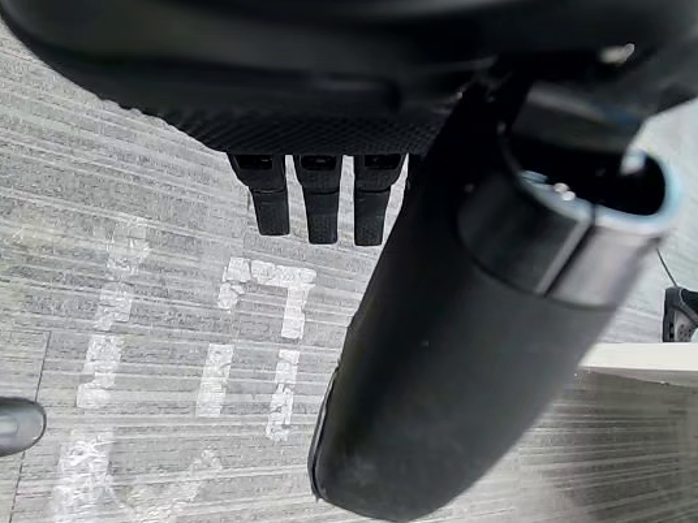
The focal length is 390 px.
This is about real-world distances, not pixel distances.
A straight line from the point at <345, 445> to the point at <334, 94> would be 5.6cm long.
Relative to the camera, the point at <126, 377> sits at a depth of 53.5cm.
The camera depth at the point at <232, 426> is 61.0cm.
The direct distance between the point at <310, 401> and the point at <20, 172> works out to 54.2cm.
